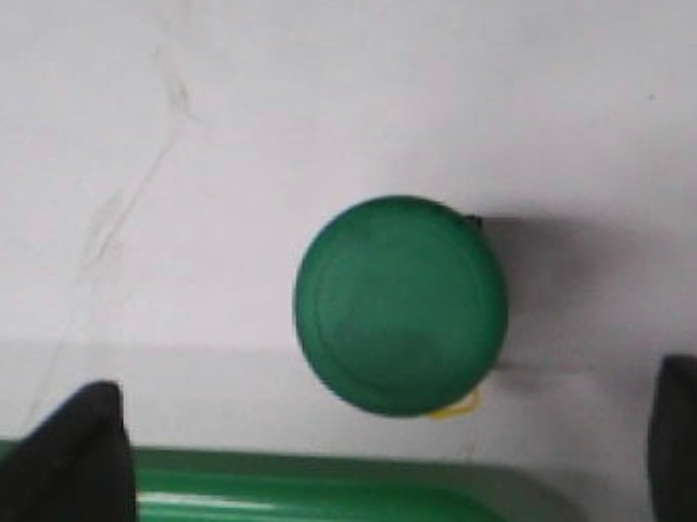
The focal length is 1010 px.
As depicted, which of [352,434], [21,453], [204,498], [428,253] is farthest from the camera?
[352,434]

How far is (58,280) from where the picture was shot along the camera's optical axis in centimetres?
27.0

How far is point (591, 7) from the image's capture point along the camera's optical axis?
9.99 inches

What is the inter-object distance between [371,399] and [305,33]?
0.119m

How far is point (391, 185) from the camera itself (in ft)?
0.848

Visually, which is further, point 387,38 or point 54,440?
point 387,38

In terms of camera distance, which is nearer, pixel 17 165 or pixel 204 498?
pixel 204 498

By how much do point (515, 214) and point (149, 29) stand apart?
0.359 feet

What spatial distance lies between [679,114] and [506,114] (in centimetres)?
4.3

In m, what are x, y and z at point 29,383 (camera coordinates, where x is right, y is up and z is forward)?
(-0.082, -0.031, 0.268)

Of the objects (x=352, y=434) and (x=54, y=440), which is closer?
(x=54, y=440)

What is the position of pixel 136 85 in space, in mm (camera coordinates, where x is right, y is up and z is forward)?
(-57, 47, 270)

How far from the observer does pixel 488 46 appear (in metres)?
0.257

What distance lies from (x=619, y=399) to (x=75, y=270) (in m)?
0.143

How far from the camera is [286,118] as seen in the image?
0.263 meters

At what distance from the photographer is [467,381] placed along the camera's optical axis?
180 mm

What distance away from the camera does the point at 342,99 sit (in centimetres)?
26.1

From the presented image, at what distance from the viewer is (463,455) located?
25.3 cm

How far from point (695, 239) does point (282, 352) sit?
0.350 ft

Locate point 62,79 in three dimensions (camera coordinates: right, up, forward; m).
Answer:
(-0.077, 0.049, 0.273)

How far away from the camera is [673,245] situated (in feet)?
0.816

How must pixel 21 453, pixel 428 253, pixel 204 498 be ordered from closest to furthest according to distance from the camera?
pixel 21 453 < pixel 428 253 < pixel 204 498

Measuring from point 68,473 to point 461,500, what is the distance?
0.144m
